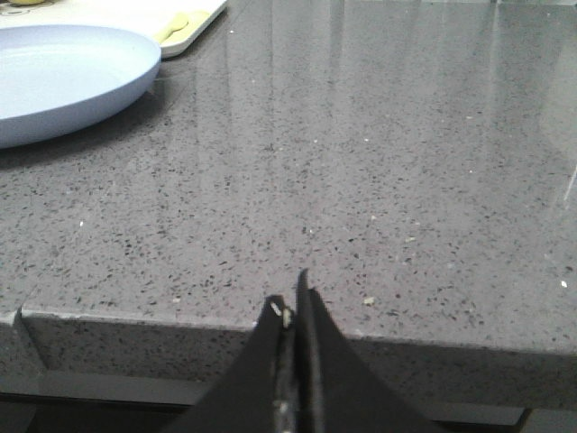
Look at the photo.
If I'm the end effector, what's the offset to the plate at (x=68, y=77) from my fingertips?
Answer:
left 19.2 centimeters, up 3.9 centimeters, forward 30.1 centimeters
